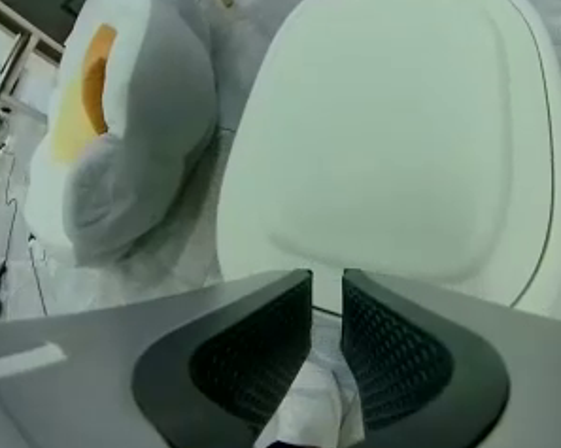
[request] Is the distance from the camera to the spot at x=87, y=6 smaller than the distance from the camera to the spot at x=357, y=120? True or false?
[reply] False
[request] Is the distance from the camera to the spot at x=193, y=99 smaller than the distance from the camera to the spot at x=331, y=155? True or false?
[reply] False
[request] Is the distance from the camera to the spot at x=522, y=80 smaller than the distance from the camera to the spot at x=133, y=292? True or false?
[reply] True
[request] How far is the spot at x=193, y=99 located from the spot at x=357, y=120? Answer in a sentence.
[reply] From the spot at x=193, y=99 to the spot at x=357, y=120 it is 50.1 cm.
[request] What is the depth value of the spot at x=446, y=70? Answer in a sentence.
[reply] In this image, the depth of the spot at x=446, y=70 is roughly 13.7 cm.
